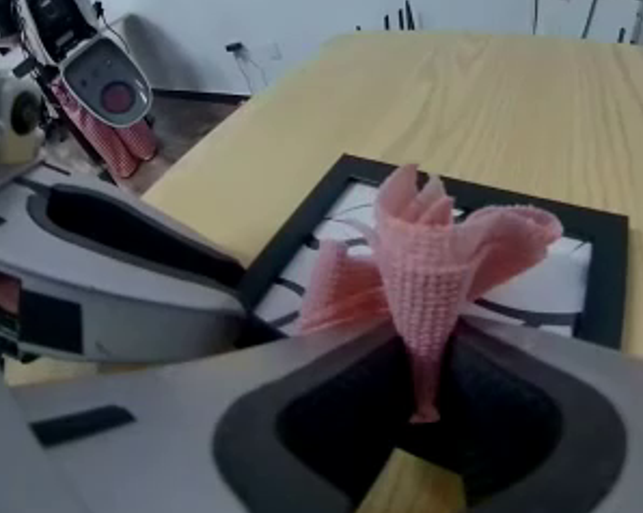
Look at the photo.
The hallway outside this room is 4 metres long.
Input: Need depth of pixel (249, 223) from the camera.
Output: around 19.9 cm
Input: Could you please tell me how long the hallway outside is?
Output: The hallway outside is 4 metres long, according to the note provided.
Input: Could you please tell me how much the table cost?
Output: Sorry, the photo can't show its price.
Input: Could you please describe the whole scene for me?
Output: A grey and black gripper is holding a piece of textured pink cloth above a light wooden table. Behind the cloth lies a black-framed item with a white surface and dark curved lines. In the background there is a pale wall, and some equipment stands at the upper left.
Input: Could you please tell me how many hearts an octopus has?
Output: An octopus has three hearts.
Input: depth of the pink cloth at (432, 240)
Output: around 8.2 cm
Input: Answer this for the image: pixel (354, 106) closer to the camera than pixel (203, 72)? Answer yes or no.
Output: yes
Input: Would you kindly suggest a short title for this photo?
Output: Robot Gripper at Work
